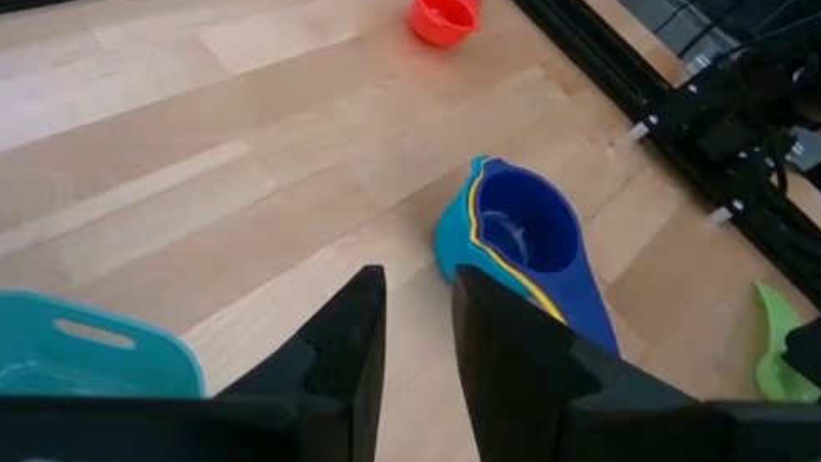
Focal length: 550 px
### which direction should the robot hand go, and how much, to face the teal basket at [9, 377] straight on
Left 17cm; down 10cm

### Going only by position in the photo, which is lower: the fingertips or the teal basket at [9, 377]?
The teal basket at [9, 377]

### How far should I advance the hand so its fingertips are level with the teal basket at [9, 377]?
10cm

